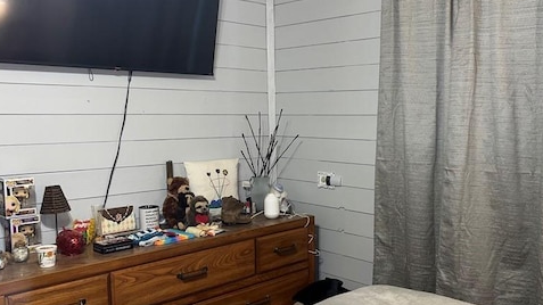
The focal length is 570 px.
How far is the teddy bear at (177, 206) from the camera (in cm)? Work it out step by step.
Edge pixels: (183, 177), (171, 228)
Actual span ≈ 26.8 cm
Apparent span = √((183 − 171)² + (228 − 177)²) = 52 px
Depth = focal length × actual span / apparent span = 570 × 26.8 / 52 = 293.8 cm
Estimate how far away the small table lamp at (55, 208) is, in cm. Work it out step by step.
Edge pixels: (53, 185), (56, 236)
Actual span ≈ 22.5 cm
Apparent span = √((56 − 53)² + (236 − 185)²) = 51 px
Depth = focal length × actual span / apparent span = 570 × 22.5 / 51 = 251.5 cm
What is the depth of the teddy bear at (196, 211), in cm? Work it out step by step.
Edge pixels: (197, 195), (197, 225)
Actual span ≈ 15.2 cm
Apparent span = 225 − 195 = 30 px
Depth = focal length × actual span / apparent span = 570 × 15.2 / 30 = 288.8 cm
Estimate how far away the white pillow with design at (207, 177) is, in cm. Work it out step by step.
Edge pixels: (186, 176), (238, 176)
Actual span ≈ 29.2 cm
Apparent span = 238 − 186 = 52 px
Depth = focal length × actual span / apparent span = 570 × 29.2 / 52 = 320.1 cm
